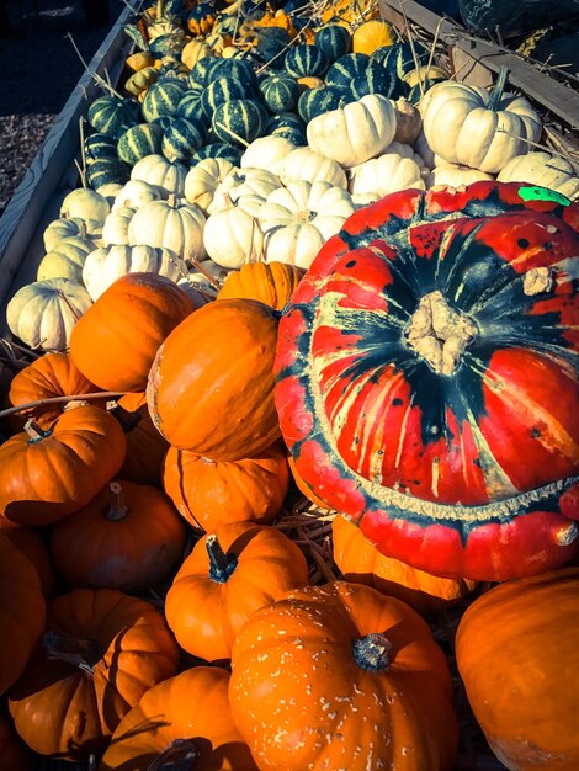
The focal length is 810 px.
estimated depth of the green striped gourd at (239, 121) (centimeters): 98.7
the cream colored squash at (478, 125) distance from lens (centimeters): 77.0
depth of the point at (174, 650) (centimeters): 52.1
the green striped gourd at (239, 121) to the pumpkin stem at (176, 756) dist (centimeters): 76.3
